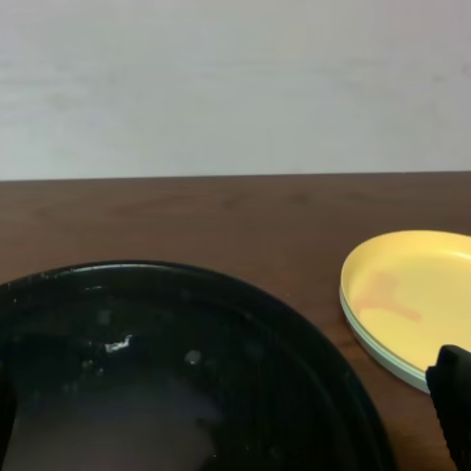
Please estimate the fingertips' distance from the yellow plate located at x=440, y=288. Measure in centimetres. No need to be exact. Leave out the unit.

34

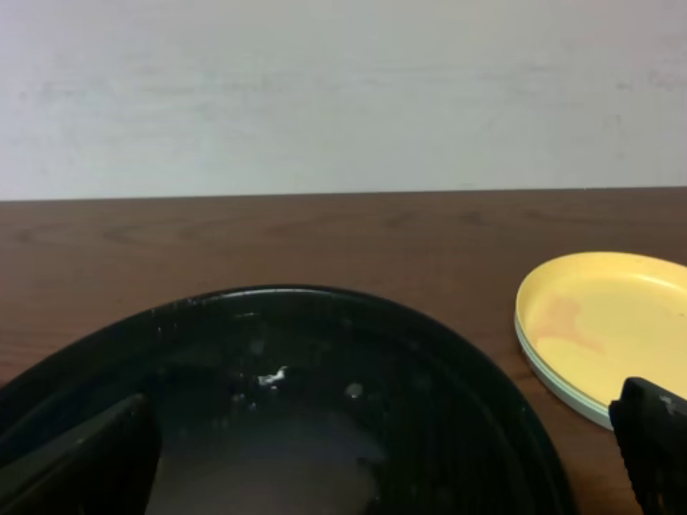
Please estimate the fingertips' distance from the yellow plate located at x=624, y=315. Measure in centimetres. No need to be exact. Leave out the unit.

33

